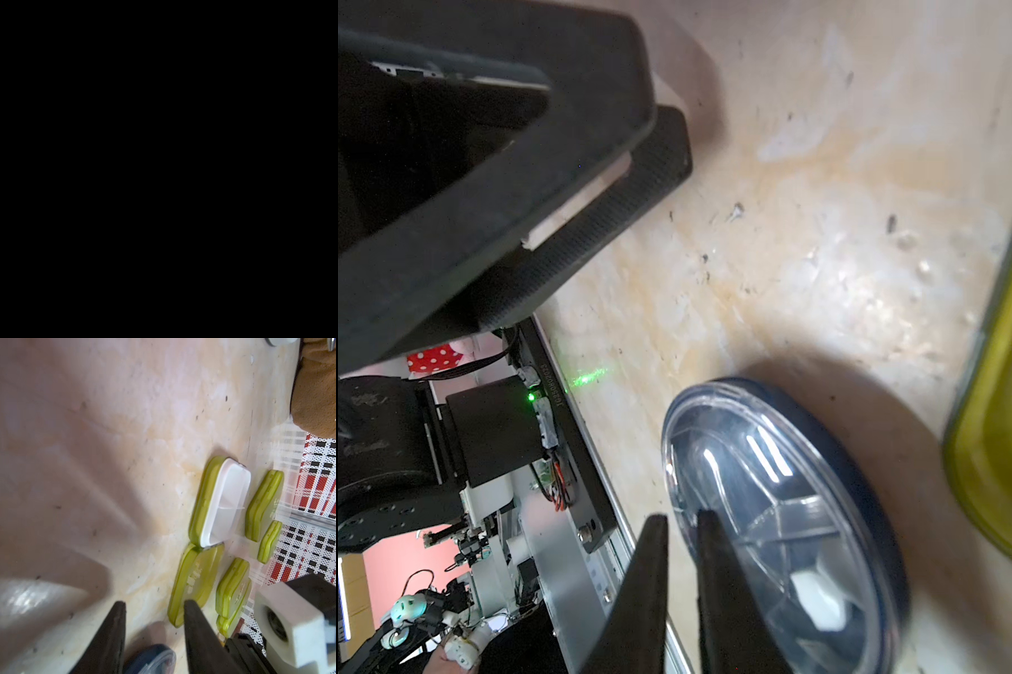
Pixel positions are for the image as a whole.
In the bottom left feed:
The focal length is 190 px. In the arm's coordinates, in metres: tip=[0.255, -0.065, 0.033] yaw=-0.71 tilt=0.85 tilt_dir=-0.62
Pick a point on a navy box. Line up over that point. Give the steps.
Navy box: pixel (151, 658)
Spot straight below the gripper: (122, 585)
Gap right in the image: about 0.013 m
Gap up in the image: about -0.068 m
Image right, in the arm's axes = (cos(yaw), sin(yaw)) = (cos(-0.71), sin(-0.71)) = (0.758, -0.652)
Image up, in the arm's axes = (-sin(yaw), cos(yaw)) = (0.652, 0.758)
Move = gap right * image right + gap up * image up = 0.013 * (0.758, -0.652) + (-0.068) * (0.652, 0.758) = (-0.034, -0.060) m
Goal = tip + move = (0.255, -0.065) + (-0.034, -0.060) = (0.221, -0.125) m
Length of the move = sqrt((-0.034)^2 + (-0.060)^2) = 0.069 m
Lined up before the move (within 0.02 m)? 0.069 >= 0.02, so no
